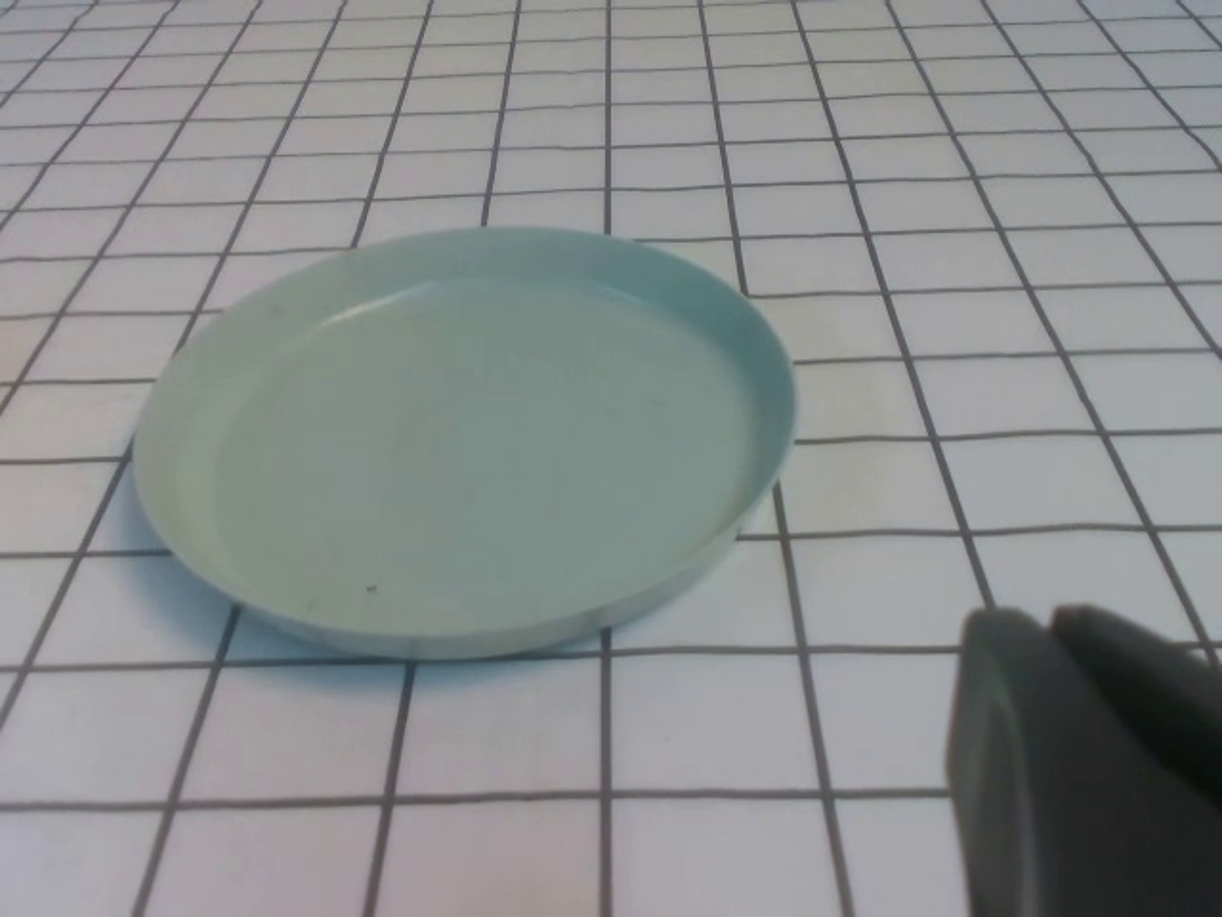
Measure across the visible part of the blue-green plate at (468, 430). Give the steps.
True size ≈ 18.7 cm
Opposite edges: (134, 443), (791, 443)
Size in pixels = 791 - 134 = 657 px
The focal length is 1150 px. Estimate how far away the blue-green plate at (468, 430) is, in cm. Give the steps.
Depth = focal length · true size / size in pixels = 1150 · 18.7 / 657 = 32.7 cm
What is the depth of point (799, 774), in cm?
26.1
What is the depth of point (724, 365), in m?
0.370
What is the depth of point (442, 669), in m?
0.291
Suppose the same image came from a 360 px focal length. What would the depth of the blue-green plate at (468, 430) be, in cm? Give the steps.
Depth = focal length · true size / size in pixels = 360 · 18.7 / 657 = 10.2 cm
